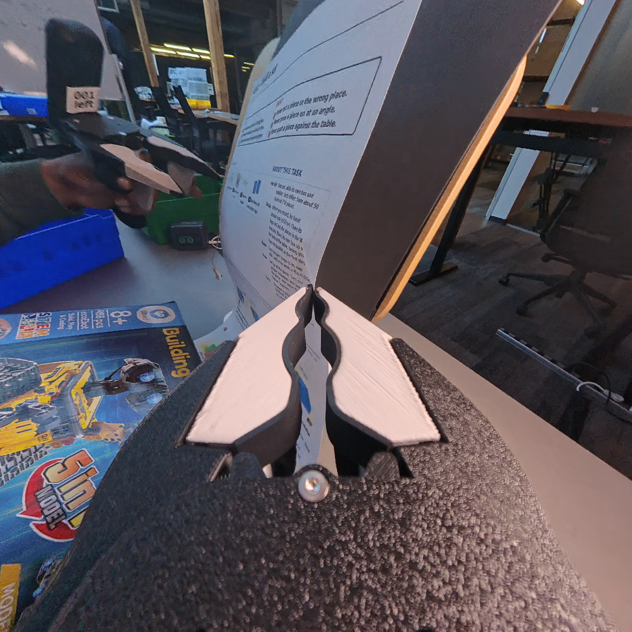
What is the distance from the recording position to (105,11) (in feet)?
15.430

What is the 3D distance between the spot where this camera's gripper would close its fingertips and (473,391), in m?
0.336

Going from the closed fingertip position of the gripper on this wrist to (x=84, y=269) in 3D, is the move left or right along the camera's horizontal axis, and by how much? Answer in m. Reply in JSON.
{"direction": "left", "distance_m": 0.471}

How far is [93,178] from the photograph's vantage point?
1.056 ft

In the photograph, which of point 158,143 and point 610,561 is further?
point 158,143

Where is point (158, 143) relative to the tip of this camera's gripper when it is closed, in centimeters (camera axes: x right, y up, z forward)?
(-20.1, 20.6, 18.6)

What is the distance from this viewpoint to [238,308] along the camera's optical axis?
361 millimetres

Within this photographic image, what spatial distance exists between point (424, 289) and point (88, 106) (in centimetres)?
190.5

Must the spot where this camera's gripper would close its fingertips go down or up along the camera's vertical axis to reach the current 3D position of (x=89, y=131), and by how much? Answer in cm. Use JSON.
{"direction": "up", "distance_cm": 19.1}

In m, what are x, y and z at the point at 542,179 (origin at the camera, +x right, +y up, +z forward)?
(2.493, 1.501, 2.917)

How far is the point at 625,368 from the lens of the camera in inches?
55.81

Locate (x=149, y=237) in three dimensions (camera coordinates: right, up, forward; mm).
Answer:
(-433, 206, 692)

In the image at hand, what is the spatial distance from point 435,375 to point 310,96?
0.203 meters

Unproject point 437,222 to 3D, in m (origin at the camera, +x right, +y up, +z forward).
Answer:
(0.058, 0.044, 0.126)

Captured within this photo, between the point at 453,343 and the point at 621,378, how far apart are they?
82.7cm

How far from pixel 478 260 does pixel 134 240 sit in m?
2.552

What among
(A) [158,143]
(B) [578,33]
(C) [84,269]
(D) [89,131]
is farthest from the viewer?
(B) [578,33]

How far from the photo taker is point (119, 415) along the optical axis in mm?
231

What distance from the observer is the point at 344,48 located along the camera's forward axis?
0.163 m

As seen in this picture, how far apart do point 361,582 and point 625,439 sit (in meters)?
1.715

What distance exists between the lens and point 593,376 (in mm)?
1352

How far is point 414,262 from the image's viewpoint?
0.135 m

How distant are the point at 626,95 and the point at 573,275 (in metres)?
1.889

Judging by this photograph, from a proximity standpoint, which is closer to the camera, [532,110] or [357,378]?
[357,378]

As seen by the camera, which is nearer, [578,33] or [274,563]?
[274,563]

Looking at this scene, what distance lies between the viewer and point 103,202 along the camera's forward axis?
345 mm

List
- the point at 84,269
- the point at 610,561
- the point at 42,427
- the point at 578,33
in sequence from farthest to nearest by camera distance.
the point at 578,33, the point at 84,269, the point at 610,561, the point at 42,427
